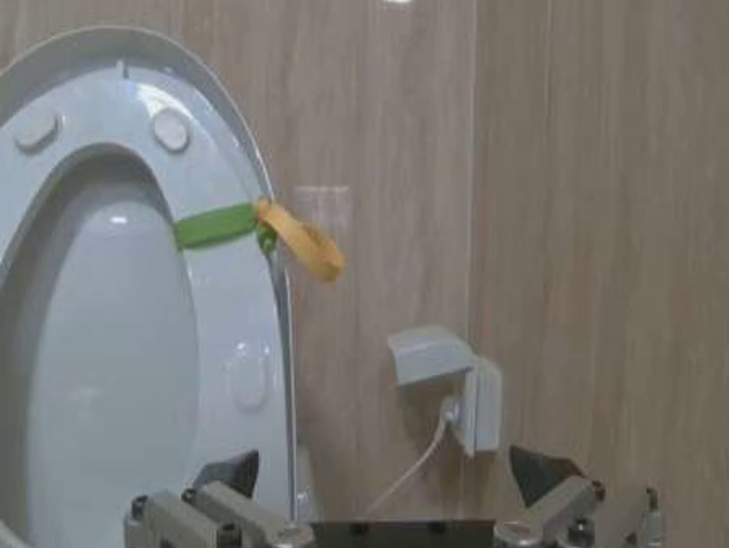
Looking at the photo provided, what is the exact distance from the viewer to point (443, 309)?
82.1cm

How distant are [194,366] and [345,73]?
1.463 ft

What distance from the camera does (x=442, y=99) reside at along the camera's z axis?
2.737 feet

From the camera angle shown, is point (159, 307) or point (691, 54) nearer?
point (691, 54)

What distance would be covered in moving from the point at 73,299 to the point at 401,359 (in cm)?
39.7

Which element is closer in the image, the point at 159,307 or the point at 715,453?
the point at 715,453

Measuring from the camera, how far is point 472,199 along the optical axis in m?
0.835

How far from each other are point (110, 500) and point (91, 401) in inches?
3.02

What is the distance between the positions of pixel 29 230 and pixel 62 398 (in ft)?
0.423

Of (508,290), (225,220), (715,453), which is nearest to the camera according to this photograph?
(715,453)

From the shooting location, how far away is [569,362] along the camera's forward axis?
1.835ft

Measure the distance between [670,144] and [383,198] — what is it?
455 mm

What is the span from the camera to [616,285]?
48.4 centimetres

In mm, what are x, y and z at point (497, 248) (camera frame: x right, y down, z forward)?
(197, -28, 776)

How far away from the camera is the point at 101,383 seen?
52.7 centimetres

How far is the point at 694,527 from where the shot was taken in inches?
14.72

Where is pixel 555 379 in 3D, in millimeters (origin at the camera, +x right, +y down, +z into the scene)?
(217, 90, 589)

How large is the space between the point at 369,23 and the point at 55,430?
0.606 meters

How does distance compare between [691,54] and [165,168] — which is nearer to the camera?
[691,54]

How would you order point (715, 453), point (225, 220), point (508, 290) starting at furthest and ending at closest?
point (508, 290) > point (225, 220) > point (715, 453)

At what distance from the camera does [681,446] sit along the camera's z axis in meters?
0.393

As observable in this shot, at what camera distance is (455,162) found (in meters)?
0.832

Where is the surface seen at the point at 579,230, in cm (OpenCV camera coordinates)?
(22.7, -3.4, 55.3)
